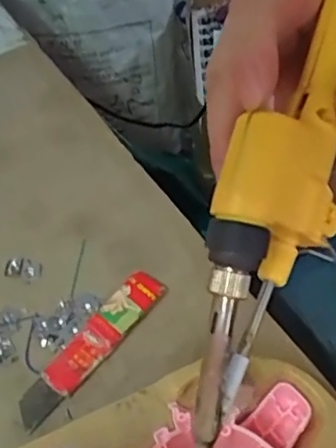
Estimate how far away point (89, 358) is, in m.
0.318
